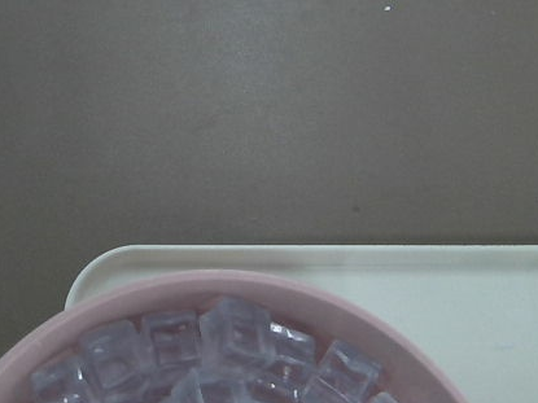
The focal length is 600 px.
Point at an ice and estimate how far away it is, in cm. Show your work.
Position in the image: (344, 379)
Edges: (315, 371), (362, 400)
Span in pixels = sqrt((362 - 315)^2 + (400 - 371)^2) = 55 px
Actual span: about 2.0 cm
Depth = focal length * actual span / span in pixels = 600 * 2.0 / 55 = 21.8 cm
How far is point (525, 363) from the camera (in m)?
0.299
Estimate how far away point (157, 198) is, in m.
0.317
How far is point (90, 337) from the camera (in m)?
0.216
